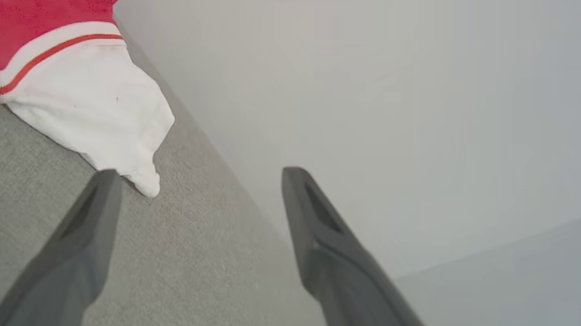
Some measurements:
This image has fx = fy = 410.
Say how far point (x=6, y=323) is from point (x=535, y=185). I need it in inches.
Answer: The distance from point (x=6, y=323) to point (x=535, y=185) is 31.7 in.
Who's closer to the camera, point (x=183, y=173) or point (x=456, y=141)?
Answer: Between point (x=456, y=141) and point (x=183, y=173), the nearer to the camera turns out to be point (x=183, y=173).
Can you estimate how far point (x=456, y=141) is from point (x=183, y=173) (inches)?
Answer: The straight-line distance between point (x=183, y=173) and point (x=456, y=141) is 19.6 in.
I want to know how far point (x=527, y=259) is from point (x=393, y=57). I need it in inches.
Answer: From point (x=527, y=259) to point (x=393, y=57) it is 19.3 in.
How far into the scene is point (x=527, y=259), counting from the camera (inches)?
Answer: The distance between the lens and point (x=527, y=259) is 33.0 in.
Tell me: point (x=381, y=292) or point (x=393, y=57), which is nearer the camera?
Answer: When point (x=381, y=292) and point (x=393, y=57) are compared by distance to the camera, the closer is point (x=381, y=292).
depth of point (x=6, y=323)
I need it in inches.
Answer: The distance between the lens and point (x=6, y=323) is 2.2 in.
what is distance of point (x=535, y=185) to the camera
I need it in inches.
Answer: Point (x=535, y=185) has a depth from the camera of 29.0 in.
